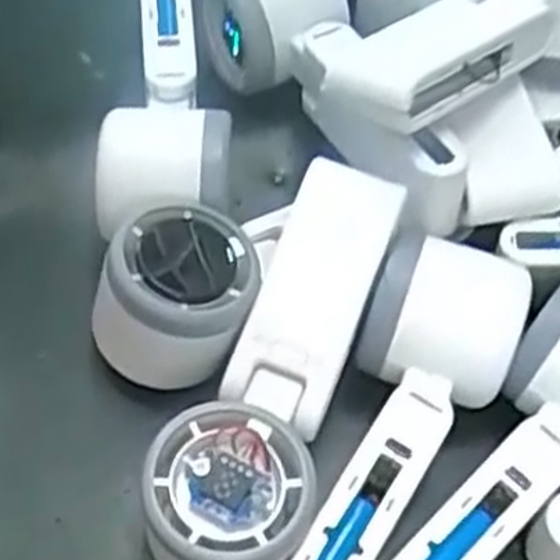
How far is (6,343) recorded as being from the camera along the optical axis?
1.393 feet

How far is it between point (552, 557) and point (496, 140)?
16.9cm

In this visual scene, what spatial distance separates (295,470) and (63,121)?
0.245 metres

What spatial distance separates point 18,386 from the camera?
0.415 metres

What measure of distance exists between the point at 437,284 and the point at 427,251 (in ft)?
0.045

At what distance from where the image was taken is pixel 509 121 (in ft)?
1.470

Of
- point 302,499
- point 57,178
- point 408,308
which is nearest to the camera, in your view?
point 302,499

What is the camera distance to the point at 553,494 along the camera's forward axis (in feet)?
1.197

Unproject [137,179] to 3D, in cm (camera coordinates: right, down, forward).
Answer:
(-5.7, -4.0, 41.0)

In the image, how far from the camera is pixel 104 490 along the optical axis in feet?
1.274

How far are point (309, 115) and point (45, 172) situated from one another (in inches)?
4.78

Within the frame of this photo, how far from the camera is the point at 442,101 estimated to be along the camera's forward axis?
0.406m

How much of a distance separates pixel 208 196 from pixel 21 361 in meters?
0.103

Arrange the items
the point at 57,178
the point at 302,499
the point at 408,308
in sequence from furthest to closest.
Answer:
the point at 57,178, the point at 408,308, the point at 302,499

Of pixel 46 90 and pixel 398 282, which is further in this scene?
pixel 46 90

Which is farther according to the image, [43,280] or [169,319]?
[43,280]

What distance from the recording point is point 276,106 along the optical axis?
49.1 cm

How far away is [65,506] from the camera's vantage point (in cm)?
39.2

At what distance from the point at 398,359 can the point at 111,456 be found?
117 millimetres

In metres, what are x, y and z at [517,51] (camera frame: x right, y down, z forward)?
(0.095, -0.092, 0.429)

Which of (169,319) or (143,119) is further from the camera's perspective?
(143,119)

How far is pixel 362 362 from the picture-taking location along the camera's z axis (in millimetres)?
405

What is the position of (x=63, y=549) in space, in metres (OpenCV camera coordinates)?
(-0.082, 0.102, 0.384)
